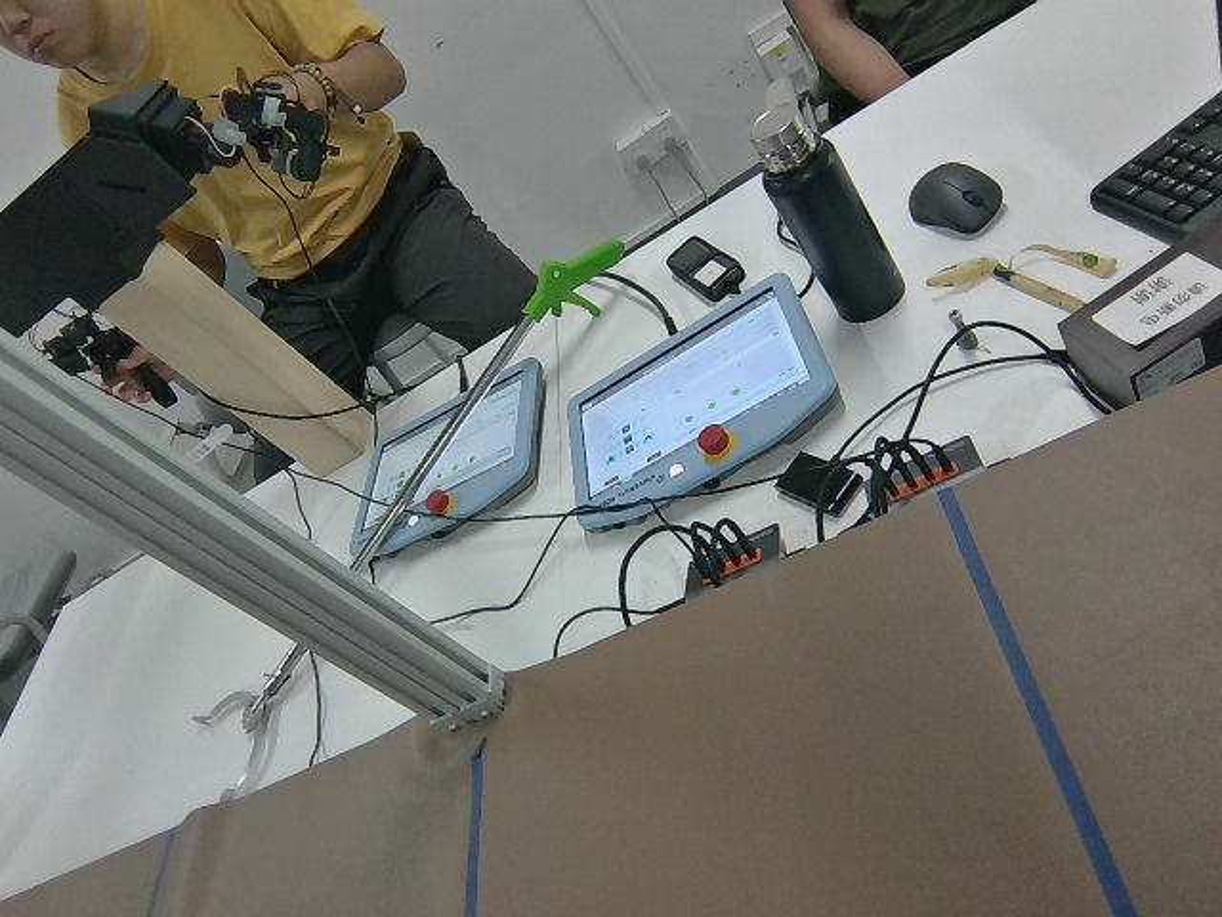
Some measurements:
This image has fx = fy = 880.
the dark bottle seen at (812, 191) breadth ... 3 inches
